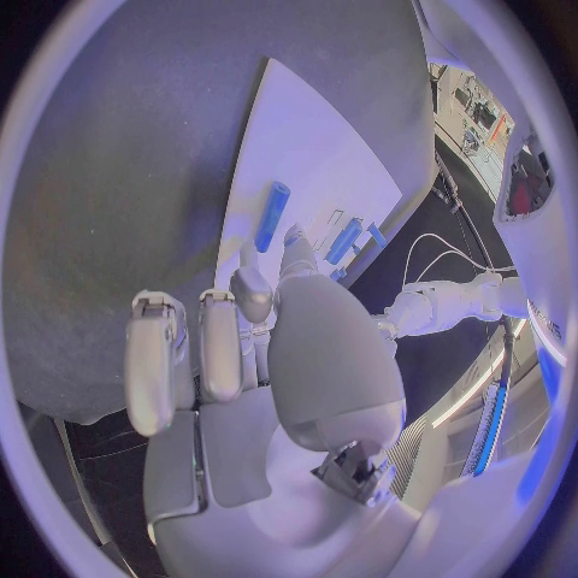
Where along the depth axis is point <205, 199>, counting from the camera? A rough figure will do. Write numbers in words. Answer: Nine centimetres
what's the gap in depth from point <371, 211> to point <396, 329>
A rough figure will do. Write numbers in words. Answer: Ten centimetres
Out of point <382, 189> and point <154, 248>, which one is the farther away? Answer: Point <382, 189>
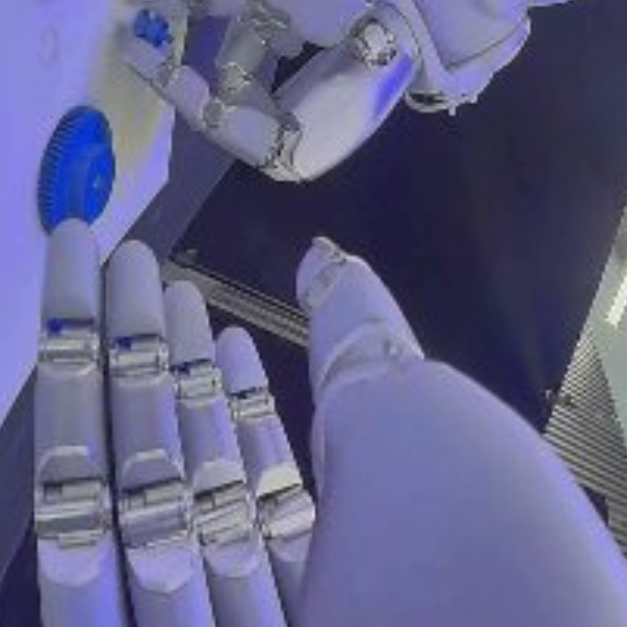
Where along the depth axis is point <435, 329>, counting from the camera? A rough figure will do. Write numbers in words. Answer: One hundred two centimetres
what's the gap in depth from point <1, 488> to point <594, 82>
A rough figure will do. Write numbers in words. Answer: Fifty-four centimetres
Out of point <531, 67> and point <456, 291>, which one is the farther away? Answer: Point <456, 291>
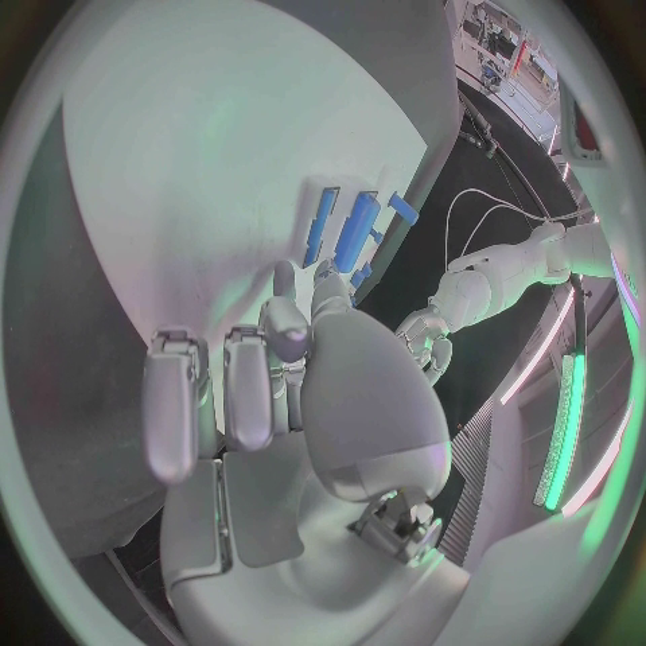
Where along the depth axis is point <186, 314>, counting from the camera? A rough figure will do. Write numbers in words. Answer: Nine centimetres
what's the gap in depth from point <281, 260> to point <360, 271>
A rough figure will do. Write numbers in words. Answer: Seventeen centimetres
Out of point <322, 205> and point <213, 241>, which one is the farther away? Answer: Point <322, 205>
